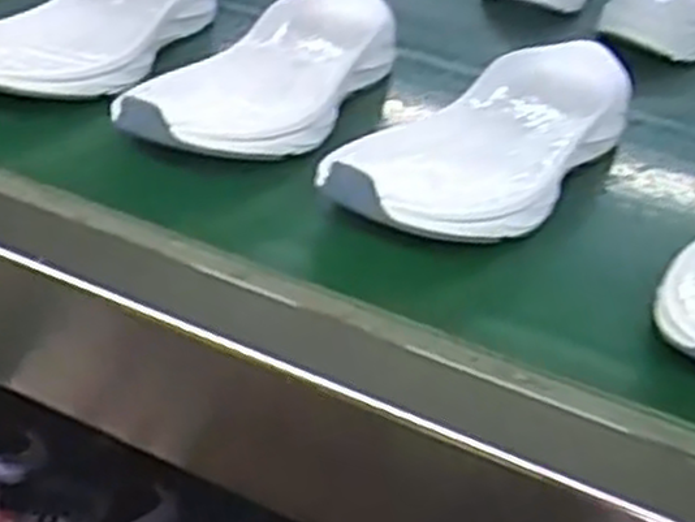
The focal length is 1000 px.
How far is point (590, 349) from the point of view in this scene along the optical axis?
1.350 ft

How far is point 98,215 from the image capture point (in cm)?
44.9

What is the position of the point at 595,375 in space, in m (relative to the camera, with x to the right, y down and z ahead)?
(0.100, 0.046, 0.401)

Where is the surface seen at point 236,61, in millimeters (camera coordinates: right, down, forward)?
(-61, -110, 557)

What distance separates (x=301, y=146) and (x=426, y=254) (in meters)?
0.092

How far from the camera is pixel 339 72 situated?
55.4cm

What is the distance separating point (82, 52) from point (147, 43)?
37 millimetres

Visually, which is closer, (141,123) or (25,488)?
(141,123)

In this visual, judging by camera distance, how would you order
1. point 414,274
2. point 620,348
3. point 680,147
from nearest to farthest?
1. point 620,348
2. point 414,274
3. point 680,147

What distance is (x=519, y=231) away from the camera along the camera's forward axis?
0.456 m

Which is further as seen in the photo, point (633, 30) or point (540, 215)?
point (633, 30)

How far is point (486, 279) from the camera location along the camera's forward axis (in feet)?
1.480

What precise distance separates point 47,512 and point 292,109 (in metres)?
0.389

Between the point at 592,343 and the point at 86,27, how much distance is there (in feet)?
1.187

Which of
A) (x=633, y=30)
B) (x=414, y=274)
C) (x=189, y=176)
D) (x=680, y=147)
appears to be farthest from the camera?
(x=633, y=30)

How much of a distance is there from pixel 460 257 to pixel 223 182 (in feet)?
0.430

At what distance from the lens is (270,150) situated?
0.493m

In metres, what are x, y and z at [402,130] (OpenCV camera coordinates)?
(0.028, -0.065, 0.504)

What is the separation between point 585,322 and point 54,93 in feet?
0.963

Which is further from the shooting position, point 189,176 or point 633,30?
point 633,30

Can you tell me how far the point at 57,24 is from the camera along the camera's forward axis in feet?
1.957

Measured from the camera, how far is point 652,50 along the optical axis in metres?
0.664

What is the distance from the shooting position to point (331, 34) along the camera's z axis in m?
0.609
